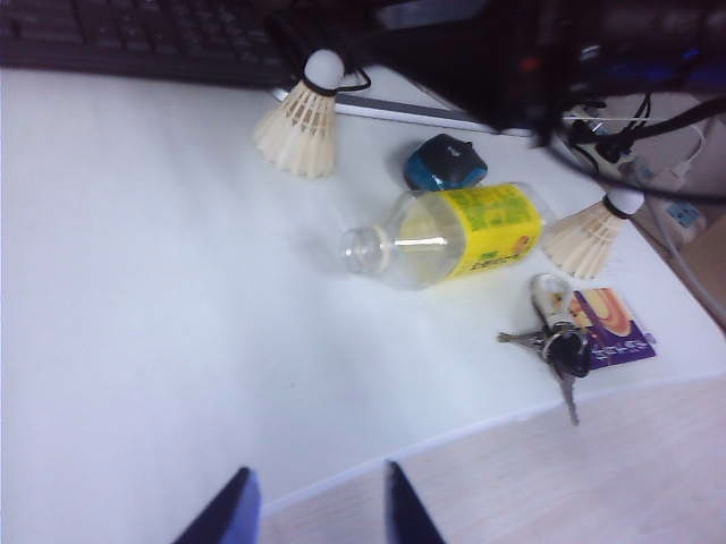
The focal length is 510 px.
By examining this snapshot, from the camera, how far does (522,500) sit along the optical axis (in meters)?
0.360

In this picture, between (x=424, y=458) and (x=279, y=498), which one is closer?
(x=279, y=498)

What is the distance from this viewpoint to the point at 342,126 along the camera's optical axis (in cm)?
45.5

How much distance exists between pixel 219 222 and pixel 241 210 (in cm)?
2.0

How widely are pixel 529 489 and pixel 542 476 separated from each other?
0.018m

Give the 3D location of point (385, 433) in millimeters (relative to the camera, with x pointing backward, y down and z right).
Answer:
(-283, 88, 7)

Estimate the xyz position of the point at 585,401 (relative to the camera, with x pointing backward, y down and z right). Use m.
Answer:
(-0.368, 0.091, 0.152)

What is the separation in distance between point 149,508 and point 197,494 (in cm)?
2.0

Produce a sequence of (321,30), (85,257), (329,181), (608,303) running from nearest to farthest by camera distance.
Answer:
(85,257), (329,181), (608,303), (321,30)

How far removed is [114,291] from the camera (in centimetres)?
26.9

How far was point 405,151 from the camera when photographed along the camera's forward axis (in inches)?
18.54

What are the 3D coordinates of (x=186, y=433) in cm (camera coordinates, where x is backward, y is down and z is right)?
(-24.0, 7.4, -8.6)

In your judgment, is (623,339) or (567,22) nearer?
(567,22)

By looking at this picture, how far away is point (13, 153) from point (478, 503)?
0.358 metres

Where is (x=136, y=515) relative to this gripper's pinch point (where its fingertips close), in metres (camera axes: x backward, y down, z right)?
(-0.117, 0.061, -0.087)

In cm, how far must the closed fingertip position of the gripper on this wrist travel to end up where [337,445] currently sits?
17.9

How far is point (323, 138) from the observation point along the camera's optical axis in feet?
1.237

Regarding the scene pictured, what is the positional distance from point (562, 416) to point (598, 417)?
106 mm

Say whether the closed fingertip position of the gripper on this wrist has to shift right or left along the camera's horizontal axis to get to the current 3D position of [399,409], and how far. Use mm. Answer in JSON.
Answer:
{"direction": "right", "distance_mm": 25}

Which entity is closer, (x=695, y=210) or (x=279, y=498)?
(x=279, y=498)

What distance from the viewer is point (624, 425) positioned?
1.467ft

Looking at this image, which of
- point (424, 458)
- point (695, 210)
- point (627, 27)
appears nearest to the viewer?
point (627, 27)

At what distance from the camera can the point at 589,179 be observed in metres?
0.589

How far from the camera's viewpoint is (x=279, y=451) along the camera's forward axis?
9.93 inches

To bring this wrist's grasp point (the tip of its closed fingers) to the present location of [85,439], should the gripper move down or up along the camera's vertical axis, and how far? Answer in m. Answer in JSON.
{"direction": "down", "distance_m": 0.033}

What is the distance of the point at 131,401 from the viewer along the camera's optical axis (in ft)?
0.782

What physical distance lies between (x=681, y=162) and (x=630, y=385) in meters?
0.426
